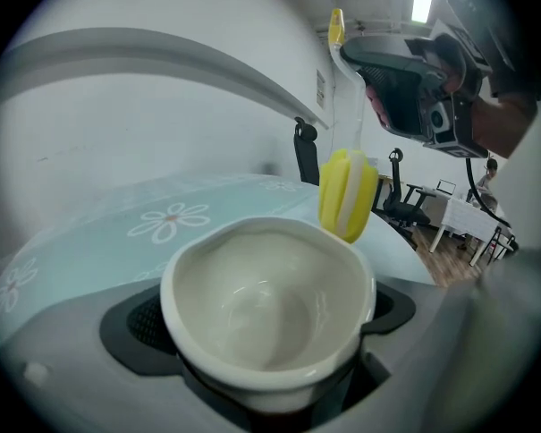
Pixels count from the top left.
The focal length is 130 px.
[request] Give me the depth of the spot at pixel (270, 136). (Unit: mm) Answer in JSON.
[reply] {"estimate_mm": 1319}
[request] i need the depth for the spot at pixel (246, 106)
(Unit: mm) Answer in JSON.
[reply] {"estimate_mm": 962}
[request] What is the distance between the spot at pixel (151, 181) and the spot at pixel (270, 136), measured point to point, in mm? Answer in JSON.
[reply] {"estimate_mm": 1198}
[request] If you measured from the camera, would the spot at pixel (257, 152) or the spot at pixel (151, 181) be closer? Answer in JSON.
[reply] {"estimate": "spot at pixel (151, 181)"}
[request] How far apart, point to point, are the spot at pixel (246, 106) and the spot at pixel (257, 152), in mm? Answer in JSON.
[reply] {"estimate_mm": 442}
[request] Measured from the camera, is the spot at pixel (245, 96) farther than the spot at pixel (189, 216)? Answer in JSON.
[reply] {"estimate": true}
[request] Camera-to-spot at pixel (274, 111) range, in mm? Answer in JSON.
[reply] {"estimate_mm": 1247}
